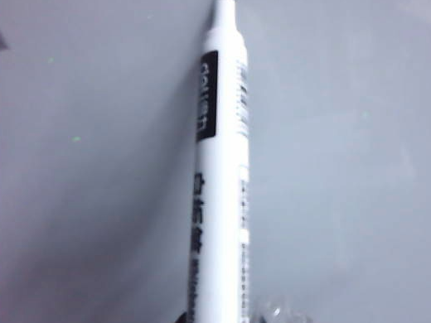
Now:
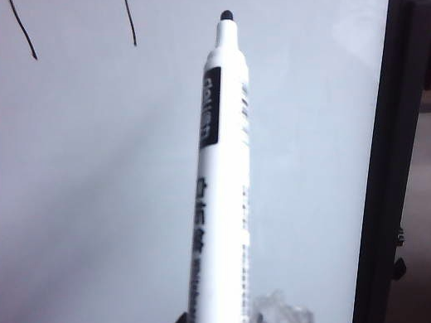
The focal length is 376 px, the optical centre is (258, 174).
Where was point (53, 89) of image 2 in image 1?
[57, 116]
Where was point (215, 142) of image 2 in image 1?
moved
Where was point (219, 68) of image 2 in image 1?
moved
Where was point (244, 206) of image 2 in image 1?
moved
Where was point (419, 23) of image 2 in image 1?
out of view
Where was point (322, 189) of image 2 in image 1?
out of view
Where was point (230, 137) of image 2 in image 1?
moved
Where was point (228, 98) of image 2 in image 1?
moved
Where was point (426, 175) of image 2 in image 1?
out of view
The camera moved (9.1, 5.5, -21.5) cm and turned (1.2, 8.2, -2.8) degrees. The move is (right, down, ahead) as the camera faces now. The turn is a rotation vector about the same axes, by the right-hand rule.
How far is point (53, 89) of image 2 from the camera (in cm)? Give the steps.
Same point in image 1: (57, 116)
Lens distortion: small
With the camera's turn undone = (57, 116) rotated by (-1.2, -8.2, 2.8) degrees = (-14, 107)
Parallax in x = -14 - 53 = -67 px
Pixels from centre = -14 - 258 = -272 px
Depth = (focal length * move right - pixels from centre * move ahead) / parallax = (376 * 9.1 - (-272) * (-21.5)) / (-67) = (3421.6 - 5848) / (-67) = -2426.4 / (-67) = 36.2 cm
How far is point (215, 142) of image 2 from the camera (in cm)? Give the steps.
Same point in image 1: it moved, so can't triangulate
Depth ≈ 9.7 cm
